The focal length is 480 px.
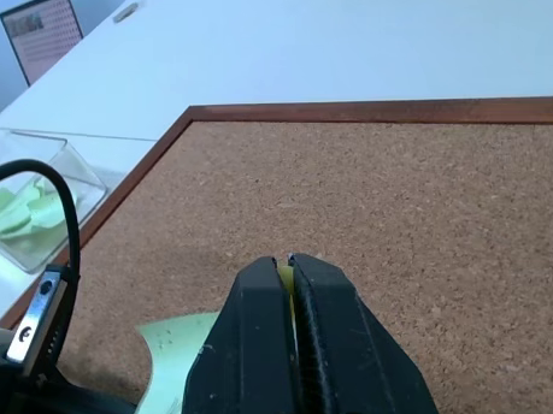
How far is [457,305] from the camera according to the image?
0.596 ft

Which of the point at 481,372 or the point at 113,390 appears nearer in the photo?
the point at 481,372

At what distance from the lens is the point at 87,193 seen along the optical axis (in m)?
0.386

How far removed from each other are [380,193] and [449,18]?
181 mm

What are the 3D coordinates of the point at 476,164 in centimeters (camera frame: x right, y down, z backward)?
(9.2, -1.9, -22.8)

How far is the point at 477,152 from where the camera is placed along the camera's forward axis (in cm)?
23.2

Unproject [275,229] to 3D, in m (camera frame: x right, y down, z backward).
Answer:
(-0.001, 0.012, -0.253)

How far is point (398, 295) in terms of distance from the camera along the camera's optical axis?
0.194m

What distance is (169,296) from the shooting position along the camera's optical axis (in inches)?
9.85

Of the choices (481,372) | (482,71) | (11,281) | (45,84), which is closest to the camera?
(481,372)

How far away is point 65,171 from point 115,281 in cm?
13.3

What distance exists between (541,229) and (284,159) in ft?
0.485

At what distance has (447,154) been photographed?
240 mm

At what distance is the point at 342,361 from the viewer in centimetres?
6.5

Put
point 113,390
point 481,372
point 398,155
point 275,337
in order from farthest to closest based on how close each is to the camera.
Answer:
1. point 398,155
2. point 113,390
3. point 481,372
4. point 275,337

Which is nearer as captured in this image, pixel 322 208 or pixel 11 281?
pixel 322 208

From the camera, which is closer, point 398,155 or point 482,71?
point 398,155

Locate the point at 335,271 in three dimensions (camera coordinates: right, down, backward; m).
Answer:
(0.011, 0.012, -0.087)

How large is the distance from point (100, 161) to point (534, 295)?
37.5 cm

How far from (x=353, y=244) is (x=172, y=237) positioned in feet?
0.388

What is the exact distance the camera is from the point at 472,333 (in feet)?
0.562

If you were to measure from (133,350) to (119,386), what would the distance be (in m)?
0.019

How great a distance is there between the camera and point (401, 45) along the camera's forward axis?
1.150 ft
